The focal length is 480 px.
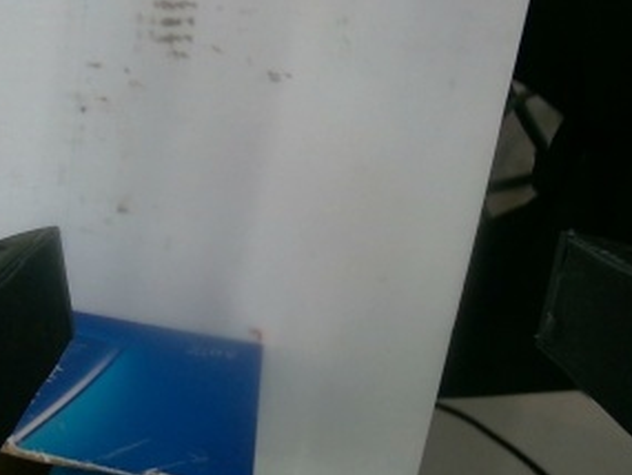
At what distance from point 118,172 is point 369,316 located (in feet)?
0.696

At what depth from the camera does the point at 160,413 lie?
0.244 metres

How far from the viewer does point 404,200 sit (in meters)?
0.355

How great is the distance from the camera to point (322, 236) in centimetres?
35.3

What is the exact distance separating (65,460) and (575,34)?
533mm

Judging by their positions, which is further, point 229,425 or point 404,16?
point 404,16

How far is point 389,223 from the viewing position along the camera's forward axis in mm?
356

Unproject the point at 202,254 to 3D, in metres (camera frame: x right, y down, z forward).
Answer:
(-0.084, 0.012, 0.347)

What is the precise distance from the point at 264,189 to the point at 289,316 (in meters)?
0.096

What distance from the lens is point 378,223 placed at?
356 millimetres

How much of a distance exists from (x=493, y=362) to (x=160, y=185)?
1.251ft

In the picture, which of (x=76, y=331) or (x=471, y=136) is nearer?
(x=76, y=331)

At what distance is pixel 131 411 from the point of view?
0.241m

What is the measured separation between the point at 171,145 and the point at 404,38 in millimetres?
177

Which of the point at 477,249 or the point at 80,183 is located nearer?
the point at 80,183

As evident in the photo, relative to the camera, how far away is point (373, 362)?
37.5 cm

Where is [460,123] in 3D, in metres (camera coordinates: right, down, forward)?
(0.099, -0.080, 0.349)

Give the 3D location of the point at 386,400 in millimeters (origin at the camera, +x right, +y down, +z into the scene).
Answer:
(53, 125, 382)

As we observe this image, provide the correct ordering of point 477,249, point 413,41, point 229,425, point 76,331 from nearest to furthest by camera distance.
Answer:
point 229,425, point 76,331, point 413,41, point 477,249

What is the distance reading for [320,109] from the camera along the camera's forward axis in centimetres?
33.7

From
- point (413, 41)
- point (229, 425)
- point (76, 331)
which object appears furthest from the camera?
point (413, 41)

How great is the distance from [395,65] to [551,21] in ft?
0.763

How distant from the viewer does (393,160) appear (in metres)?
0.349
